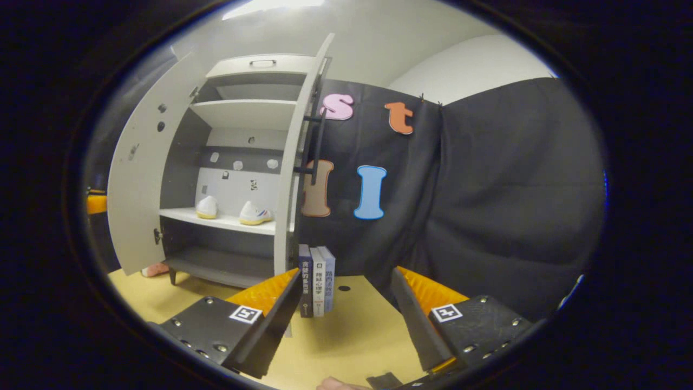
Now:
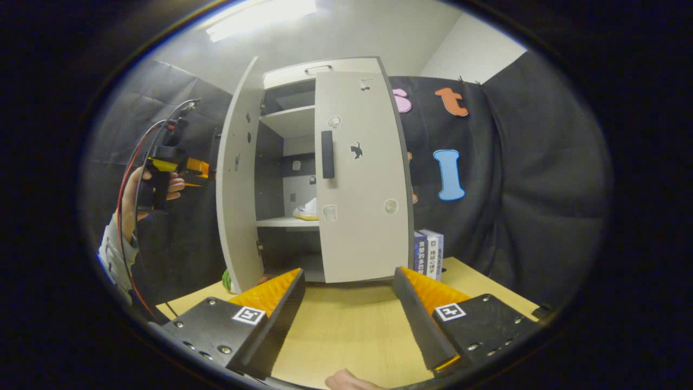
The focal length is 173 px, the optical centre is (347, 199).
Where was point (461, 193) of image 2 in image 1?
[379, 213]
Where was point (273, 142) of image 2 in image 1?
[199, 130]
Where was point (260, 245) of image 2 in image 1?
[160, 233]
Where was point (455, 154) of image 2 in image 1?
[382, 172]
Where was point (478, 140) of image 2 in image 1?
[414, 161]
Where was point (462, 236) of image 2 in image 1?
[372, 259]
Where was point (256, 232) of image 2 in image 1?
[158, 220]
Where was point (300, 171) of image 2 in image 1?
[216, 164]
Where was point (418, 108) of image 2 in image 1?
[358, 118]
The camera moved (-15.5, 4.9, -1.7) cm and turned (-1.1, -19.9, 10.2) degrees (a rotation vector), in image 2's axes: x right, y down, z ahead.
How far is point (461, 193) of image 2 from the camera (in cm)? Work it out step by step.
Same point in image 1: (379, 213)
Lens distortion: too large to triangulate
Estimated depth ≈ 82.4 cm
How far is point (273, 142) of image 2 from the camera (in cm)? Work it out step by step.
Same point in image 1: (199, 130)
Lens distortion: too large to triangulate
Estimated depth ≈ 69.3 cm
